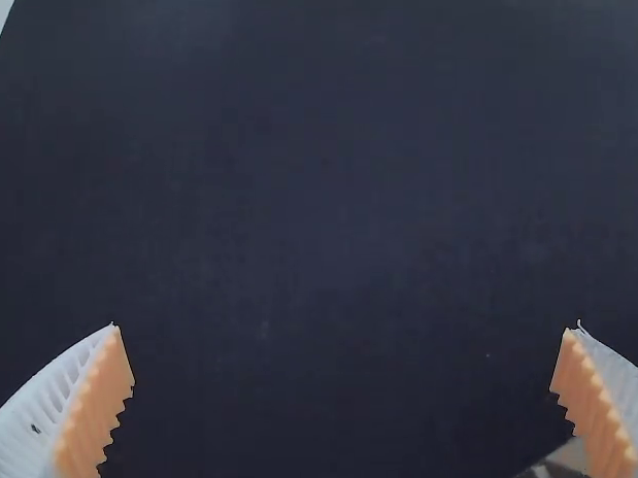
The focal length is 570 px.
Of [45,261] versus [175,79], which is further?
[175,79]

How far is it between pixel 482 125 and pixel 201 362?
27.6 centimetres

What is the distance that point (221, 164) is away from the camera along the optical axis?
426 millimetres

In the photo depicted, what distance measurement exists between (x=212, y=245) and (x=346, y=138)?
0.429 ft

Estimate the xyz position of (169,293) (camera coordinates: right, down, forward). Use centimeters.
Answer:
(-10.1, 3.6, 37.2)

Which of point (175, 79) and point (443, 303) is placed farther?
point (175, 79)

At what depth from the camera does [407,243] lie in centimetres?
37.6

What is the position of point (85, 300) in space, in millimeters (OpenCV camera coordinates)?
(-169, 43, 374)

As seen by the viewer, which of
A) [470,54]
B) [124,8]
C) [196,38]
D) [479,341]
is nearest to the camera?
[479,341]

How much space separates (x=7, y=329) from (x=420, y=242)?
0.315m

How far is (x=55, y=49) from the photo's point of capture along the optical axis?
55.0 centimetres

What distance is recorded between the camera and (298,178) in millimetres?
412

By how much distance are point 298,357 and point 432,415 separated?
8.8 cm

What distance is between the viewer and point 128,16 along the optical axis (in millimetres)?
561

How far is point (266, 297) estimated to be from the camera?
36.4 cm

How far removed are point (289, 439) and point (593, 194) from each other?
0.279m

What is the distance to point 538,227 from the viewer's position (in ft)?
1.223

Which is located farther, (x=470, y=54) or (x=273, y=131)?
(x=470, y=54)

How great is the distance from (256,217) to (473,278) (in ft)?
0.507

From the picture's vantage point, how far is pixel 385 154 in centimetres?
41.7

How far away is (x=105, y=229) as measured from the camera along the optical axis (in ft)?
1.329

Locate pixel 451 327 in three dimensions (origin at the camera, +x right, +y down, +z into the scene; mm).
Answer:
(82, 54, 342)

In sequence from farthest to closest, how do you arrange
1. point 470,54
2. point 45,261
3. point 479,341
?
point 470,54
point 45,261
point 479,341
